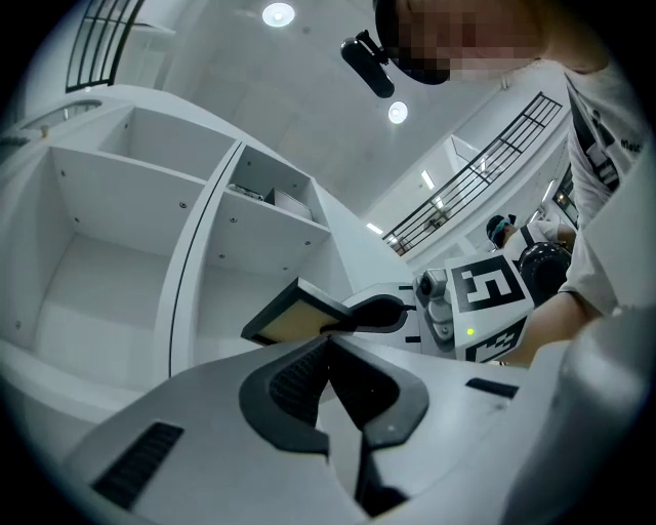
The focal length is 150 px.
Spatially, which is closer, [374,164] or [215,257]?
[215,257]

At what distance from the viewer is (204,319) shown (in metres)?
0.285

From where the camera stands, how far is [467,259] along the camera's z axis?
10.5 centimetres

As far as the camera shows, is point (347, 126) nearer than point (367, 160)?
Yes

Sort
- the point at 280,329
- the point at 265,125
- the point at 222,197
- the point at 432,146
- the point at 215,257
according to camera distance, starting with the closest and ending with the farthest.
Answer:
the point at 280,329, the point at 222,197, the point at 215,257, the point at 265,125, the point at 432,146

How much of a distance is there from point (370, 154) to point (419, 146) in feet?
3.861

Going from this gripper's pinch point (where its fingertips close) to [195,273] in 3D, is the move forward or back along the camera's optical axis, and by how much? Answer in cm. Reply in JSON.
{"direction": "forward", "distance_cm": 3.2}

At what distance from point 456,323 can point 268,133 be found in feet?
12.014

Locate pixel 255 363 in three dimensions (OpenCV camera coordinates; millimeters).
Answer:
(-36, 51, 64)

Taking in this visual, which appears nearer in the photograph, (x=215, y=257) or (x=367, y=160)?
(x=215, y=257)

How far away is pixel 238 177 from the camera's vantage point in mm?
459

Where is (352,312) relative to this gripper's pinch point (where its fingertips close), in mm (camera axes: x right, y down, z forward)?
(16, 0, 44)

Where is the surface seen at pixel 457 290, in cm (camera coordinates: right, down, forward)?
(9.6, 2.3, 9.5)

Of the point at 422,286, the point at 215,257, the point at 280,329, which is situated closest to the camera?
the point at 422,286

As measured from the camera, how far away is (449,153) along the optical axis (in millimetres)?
2646

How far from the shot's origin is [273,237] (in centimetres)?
34.6

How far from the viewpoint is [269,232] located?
1.085 feet

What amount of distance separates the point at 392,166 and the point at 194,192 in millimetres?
4095

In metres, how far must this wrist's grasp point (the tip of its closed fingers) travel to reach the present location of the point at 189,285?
0.157

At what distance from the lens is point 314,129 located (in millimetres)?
2482

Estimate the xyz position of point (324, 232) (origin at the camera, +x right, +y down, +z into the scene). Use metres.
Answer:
(-0.011, -0.070, 0.379)

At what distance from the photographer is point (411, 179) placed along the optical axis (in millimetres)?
3303

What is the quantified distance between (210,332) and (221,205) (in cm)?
27.5

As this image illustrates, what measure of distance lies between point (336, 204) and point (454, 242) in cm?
294.7

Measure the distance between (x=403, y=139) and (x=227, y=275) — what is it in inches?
157.55

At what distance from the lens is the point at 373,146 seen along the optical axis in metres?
2.834

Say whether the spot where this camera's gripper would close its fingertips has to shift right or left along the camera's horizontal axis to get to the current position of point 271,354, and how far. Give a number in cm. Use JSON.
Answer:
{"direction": "left", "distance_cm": 3.9}
